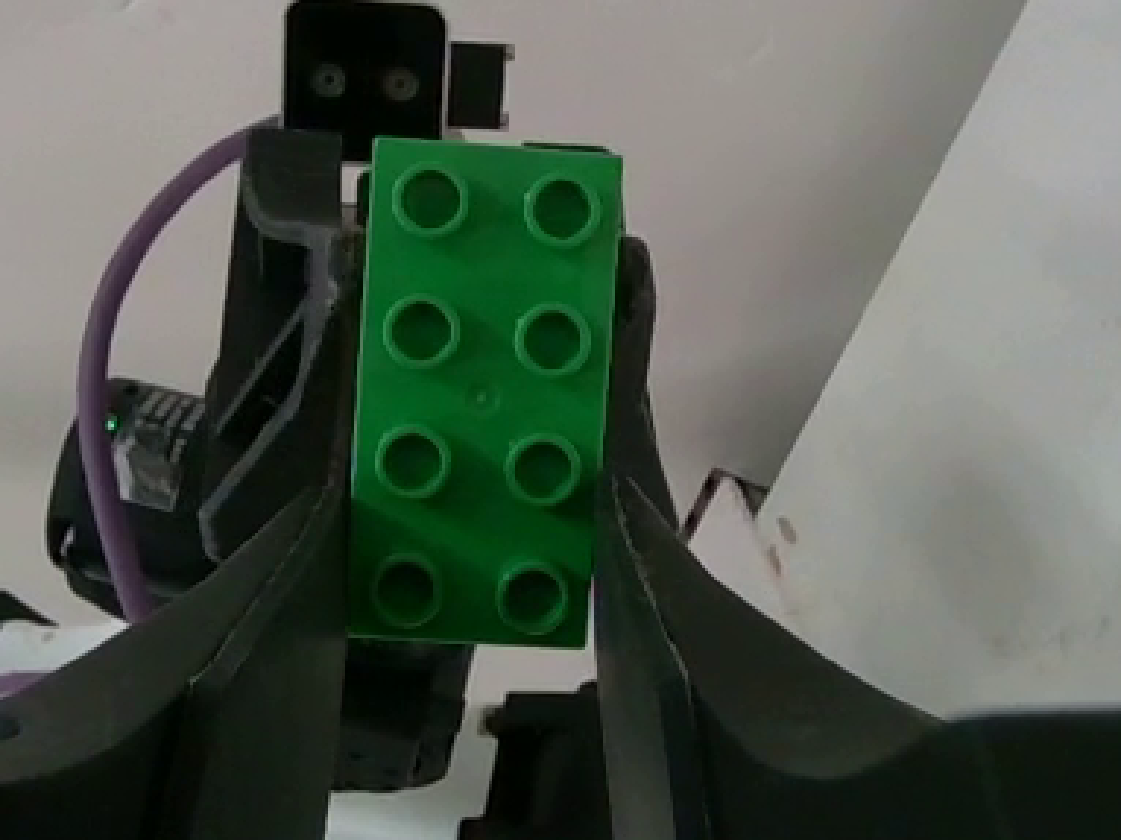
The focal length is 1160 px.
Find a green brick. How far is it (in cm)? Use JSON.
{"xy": [493, 241], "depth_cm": 14.1}
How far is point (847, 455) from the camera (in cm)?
60.7
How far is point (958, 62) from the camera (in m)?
0.672
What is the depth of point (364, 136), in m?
0.300
